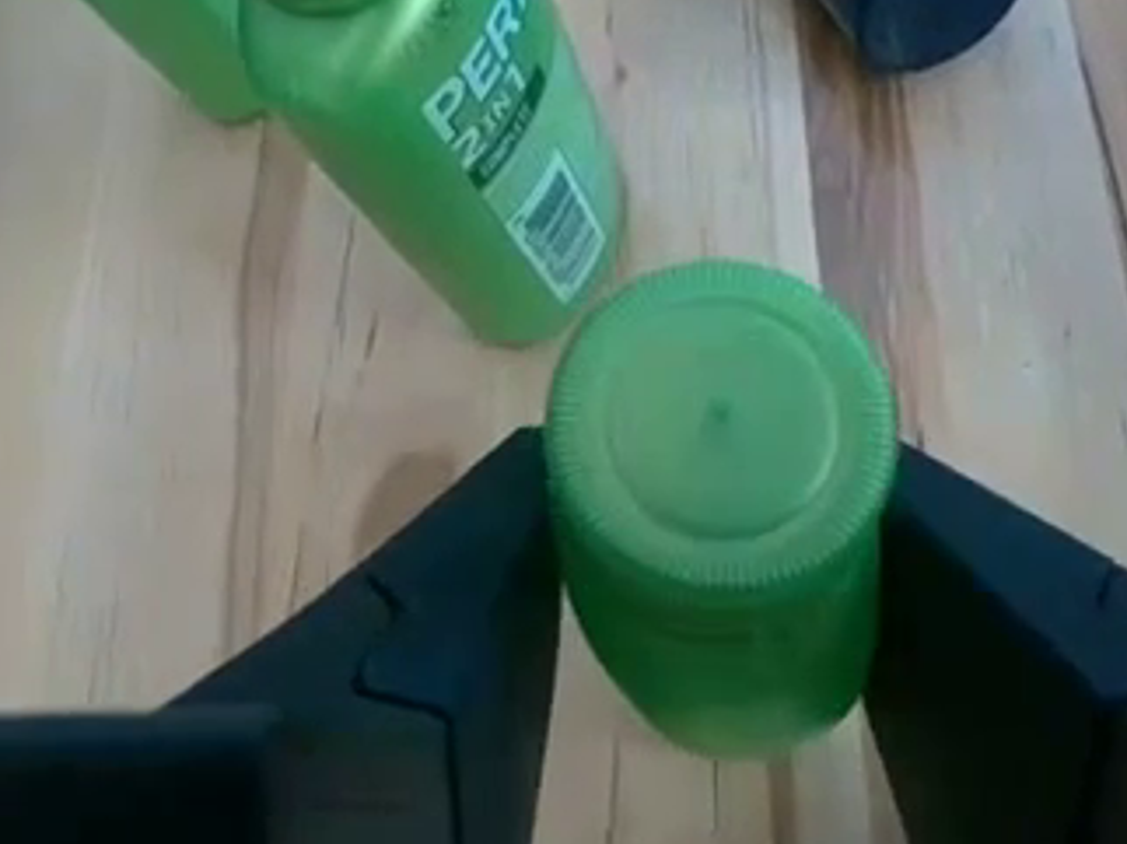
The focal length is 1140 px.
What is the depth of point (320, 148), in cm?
12.2
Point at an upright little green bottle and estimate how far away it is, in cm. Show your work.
Location: (719, 481)
Edges: (547, 488), (884, 527)
Apparent size = √((884 - 547)² + (527 - 488)²) = 339 px
Actual size ≈ 2.4 cm
Distance from the camera = focal length × actual size / apparent size = 1140 × 2.4 / 339 = 8.1 cm
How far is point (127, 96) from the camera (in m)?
0.217
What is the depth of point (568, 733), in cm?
15.7
